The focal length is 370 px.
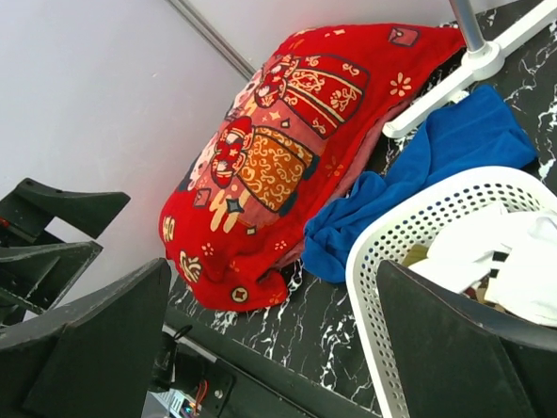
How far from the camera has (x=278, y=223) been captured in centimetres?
66.9

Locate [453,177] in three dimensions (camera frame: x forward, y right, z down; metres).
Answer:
(0.444, 0.210, -0.038)

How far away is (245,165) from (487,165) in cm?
38.0

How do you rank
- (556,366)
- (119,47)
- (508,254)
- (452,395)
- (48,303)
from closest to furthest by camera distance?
(556,366), (452,395), (48,303), (508,254), (119,47)

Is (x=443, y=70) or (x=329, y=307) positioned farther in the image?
(x=443, y=70)

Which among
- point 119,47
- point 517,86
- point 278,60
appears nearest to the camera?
point 517,86

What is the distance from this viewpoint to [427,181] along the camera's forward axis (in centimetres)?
55.1

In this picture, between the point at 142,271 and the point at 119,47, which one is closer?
the point at 142,271

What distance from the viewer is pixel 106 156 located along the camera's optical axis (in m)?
0.851

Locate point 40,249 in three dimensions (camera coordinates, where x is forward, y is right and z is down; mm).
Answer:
(319, -209, 36)

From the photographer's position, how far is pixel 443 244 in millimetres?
446

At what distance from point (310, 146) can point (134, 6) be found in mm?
588

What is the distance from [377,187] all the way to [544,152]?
217 millimetres

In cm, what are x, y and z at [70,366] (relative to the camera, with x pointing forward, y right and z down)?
(7.5, -4.3, 3.3)

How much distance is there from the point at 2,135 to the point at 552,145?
93.7cm

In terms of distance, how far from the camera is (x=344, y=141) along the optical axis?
67.4 cm

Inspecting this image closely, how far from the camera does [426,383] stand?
0.098 metres

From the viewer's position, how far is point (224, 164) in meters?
0.690

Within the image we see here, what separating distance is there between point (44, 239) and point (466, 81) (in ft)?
2.087

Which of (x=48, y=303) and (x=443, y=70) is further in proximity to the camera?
(x=443, y=70)

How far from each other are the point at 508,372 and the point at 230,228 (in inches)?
23.65

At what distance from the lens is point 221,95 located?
104.8cm

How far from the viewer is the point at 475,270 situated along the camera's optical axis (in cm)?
40.2
